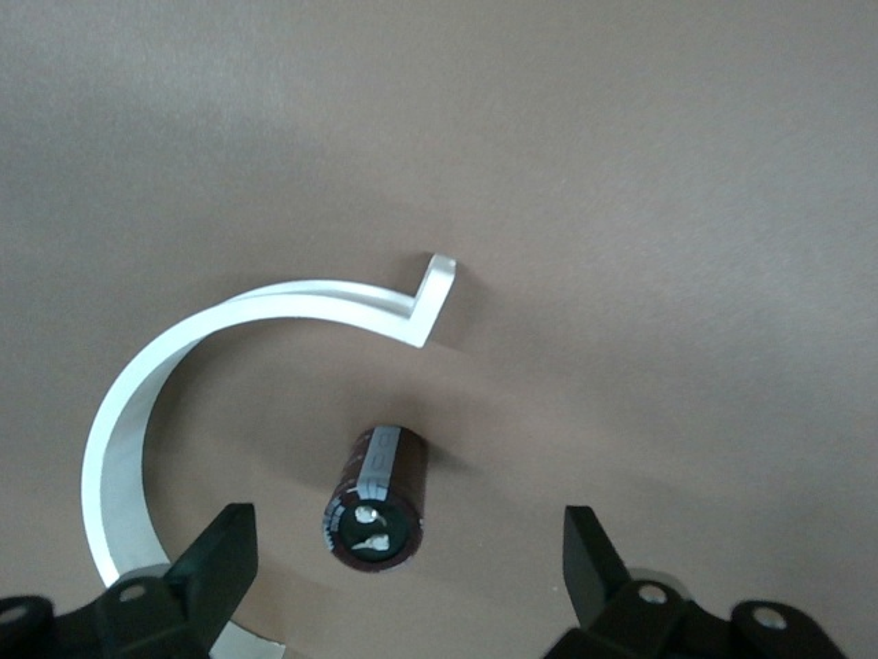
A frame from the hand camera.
**Question:** If the arm was aimed at the white curved clip located at (124, 541) but stopped at the small black cylindrical capacitor located at (373, 518), on which side of its target did it miss, left or right?
**Answer:** Right

**Question:** In which direction, left or right, would the white curved clip located at (124, 541) travel across the frame if it were taken away from the middle?
**Answer:** Left

